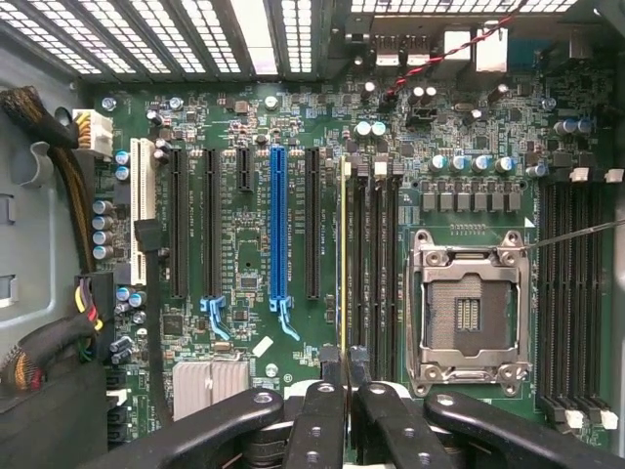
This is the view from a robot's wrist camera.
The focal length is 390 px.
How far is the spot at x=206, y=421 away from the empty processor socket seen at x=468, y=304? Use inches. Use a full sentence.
The distance from the spot at x=206, y=421 to the empty processor socket seen at x=468, y=304 is 7.5 in.
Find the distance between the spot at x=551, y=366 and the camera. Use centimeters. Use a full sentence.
In this image, the depth of the spot at x=551, y=366 is roughly 23.7 cm.
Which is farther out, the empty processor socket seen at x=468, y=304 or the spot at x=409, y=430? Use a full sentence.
Of the pair the empty processor socket seen at x=468, y=304 and the spot at x=409, y=430, the one farther out is the empty processor socket seen at x=468, y=304.
